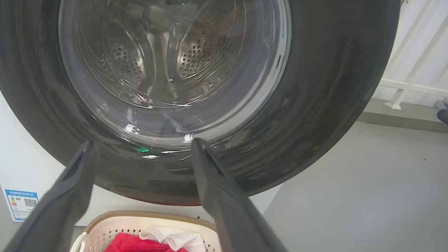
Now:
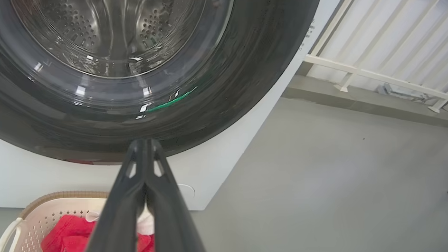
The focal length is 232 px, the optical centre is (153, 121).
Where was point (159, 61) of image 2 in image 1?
[203, 94]
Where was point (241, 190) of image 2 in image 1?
[288, 216]
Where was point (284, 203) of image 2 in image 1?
[337, 230]
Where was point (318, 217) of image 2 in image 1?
[376, 246]
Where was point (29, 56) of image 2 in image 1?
[95, 94]
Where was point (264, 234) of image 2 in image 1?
out of view
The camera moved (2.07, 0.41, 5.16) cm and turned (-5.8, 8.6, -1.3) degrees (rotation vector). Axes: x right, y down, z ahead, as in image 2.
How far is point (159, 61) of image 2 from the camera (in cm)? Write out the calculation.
Match in image 1: (203, 94)
Lens distortion: small
Without the rotation = (203, 94) rotated by (5.8, -8.6, 1.3) degrees = (169, 71)
Disparity in x = 169 − 159 = 10 px
Pixels from centre = 169 − 153 = 16 px
Depth = (focal length × move right − pixels from centre × move ahead) ÷ disparity = (232 × 2.07 − 16 × 5.16) ÷ 10 = (480.24 − 82.56) ÷ 10 = 397.68 ÷ 10 = 39.8 cm
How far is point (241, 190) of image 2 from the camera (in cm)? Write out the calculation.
Match in image 1: (288, 216)
Lens distortion: small
Without the rotation = (288, 216) rotated by (5.8, -8.6, 1.3) degrees = (240, 186)
Disparity in y = 186 − 190 = -4 px, too small to triangulate
Estimated depth ≈ 78.5 cm
